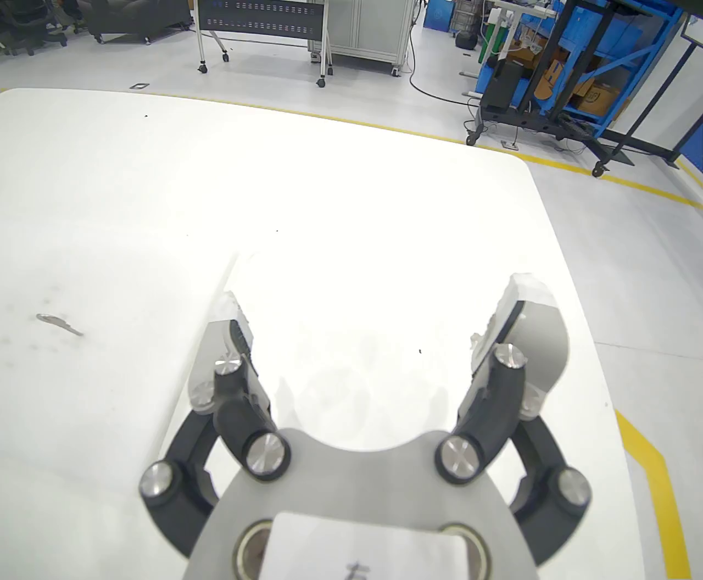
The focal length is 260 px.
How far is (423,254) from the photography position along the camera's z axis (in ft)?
0.880

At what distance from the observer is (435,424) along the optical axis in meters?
0.183

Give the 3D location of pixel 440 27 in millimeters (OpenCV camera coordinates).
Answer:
(1403, -4178, 3985)

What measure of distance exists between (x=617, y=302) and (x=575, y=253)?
0.285 meters

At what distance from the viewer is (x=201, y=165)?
1.074ft

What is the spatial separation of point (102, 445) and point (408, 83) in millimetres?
3145

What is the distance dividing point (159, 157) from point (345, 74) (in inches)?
112.88

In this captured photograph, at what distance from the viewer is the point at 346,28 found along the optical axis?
2.412 m

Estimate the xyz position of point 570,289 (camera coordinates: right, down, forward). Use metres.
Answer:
(0.221, 0.007, 0.259)

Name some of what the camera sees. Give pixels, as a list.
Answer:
- key (57,323)

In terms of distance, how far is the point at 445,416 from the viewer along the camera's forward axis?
18.6cm

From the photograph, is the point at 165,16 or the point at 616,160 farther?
the point at 165,16

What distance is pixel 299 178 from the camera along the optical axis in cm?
32.2

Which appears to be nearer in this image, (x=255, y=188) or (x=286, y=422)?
(x=286, y=422)

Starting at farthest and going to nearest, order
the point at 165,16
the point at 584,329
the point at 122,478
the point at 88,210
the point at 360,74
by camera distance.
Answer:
the point at 165,16, the point at 360,74, the point at 88,210, the point at 584,329, the point at 122,478

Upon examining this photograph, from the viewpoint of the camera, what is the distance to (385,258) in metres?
0.261

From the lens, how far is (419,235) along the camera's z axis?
28.2 centimetres

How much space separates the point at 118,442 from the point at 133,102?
552 mm
